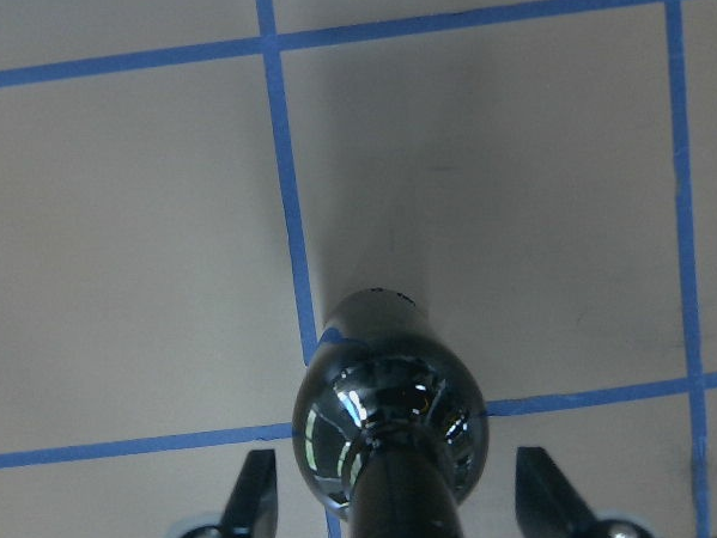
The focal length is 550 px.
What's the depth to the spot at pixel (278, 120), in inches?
13 in, roughly.

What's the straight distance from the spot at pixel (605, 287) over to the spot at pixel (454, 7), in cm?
Just about 19 cm.

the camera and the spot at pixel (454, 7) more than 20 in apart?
no

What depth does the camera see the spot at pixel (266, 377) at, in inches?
It's 14 in away.

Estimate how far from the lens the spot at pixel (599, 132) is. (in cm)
The spot at pixel (599, 132) sits about 34 cm away.

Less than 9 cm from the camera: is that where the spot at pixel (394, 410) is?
no

